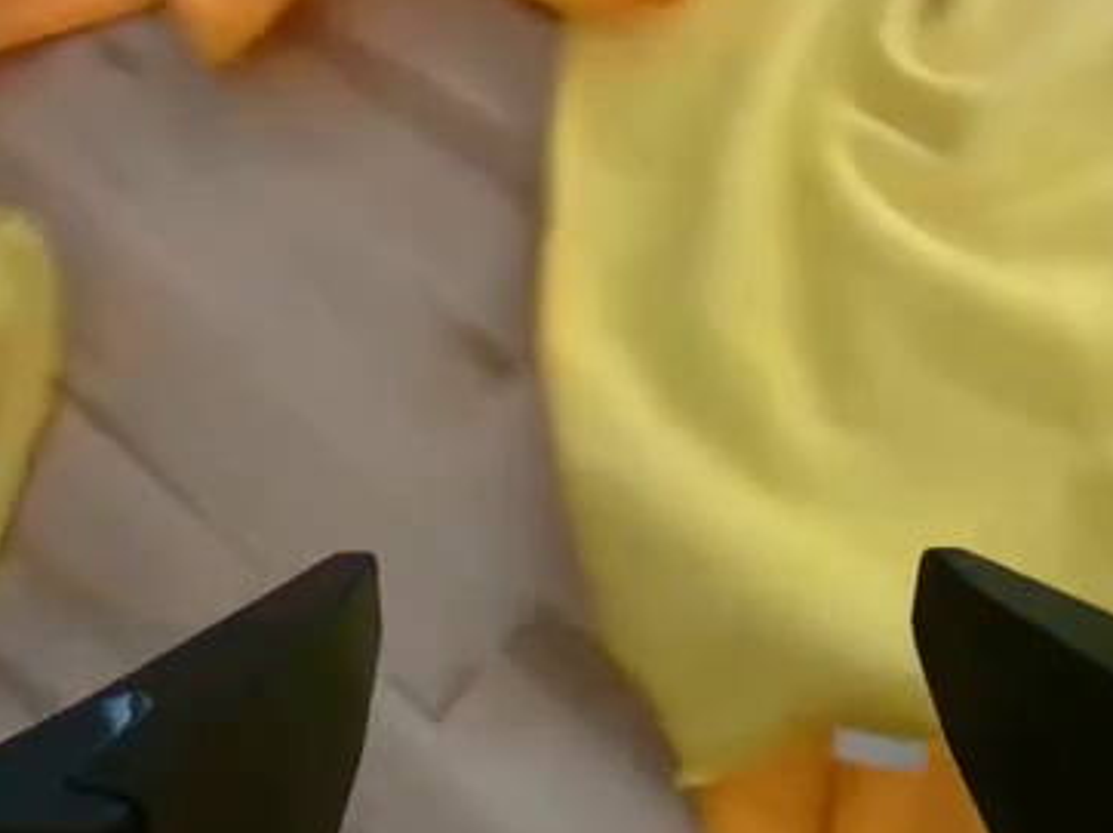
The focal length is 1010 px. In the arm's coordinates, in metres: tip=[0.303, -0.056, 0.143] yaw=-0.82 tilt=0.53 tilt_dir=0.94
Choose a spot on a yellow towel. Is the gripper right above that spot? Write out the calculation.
Yellow towel: pixel (1046, 290)
Where the gripper would land: (688, 605)
Gap right in the picture ≈ 0.096 m
Gap up in the picture ≈ 0.084 m
Picture right, in the arm's axes = (cos(yaw), sin(yaw)) = (cos(-0.82), sin(-0.82)) = (0.682, -0.731)
Picture up, in the arm's axes = (-sin(yaw), cos(yaw)) = (0.731, 0.682)
Move = gap right × picture right + gap up × picture up = 0.096 × (0.682, -0.731) + 0.084 × (0.731, 0.682) = (0.127, -0.013) m
New position = tip + move = (0.303, -0.056) + (0.127, -0.013) = (0.430, -0.069) m
Distance to move = √(0.127² + (-0.013)²) = 0.128 m
Lined up (within 0.02 m)? 0.128 ≥ 0.02, so no
